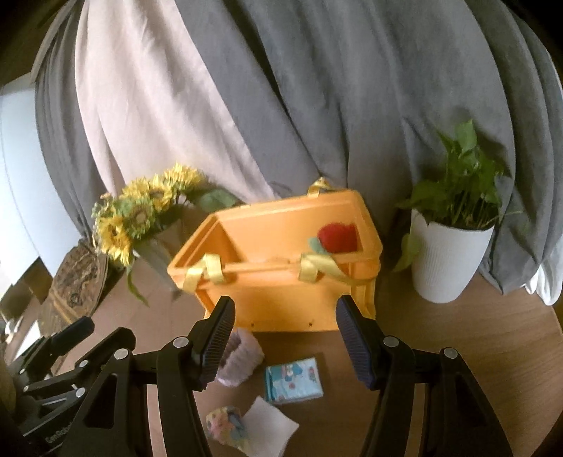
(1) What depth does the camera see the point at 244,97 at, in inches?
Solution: 12.2
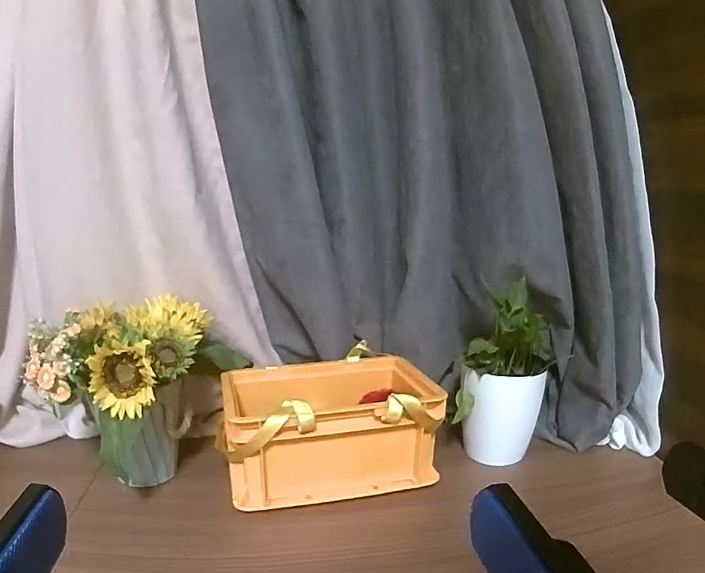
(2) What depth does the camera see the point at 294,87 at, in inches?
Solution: 26.5
